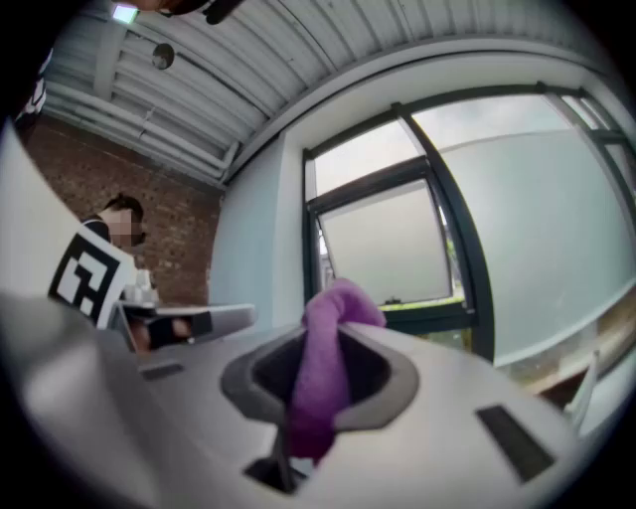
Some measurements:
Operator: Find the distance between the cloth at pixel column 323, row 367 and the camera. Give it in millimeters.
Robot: Around 81 mm.
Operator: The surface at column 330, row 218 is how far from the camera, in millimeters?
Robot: Around 1106 mm.
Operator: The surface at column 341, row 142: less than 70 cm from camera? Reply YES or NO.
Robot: NO.
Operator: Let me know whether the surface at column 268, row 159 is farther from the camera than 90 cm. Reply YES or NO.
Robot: YES.
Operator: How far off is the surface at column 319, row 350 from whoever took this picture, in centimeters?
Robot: Around 8.8 cm.
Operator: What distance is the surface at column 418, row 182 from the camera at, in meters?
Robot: Around 0.756 m.
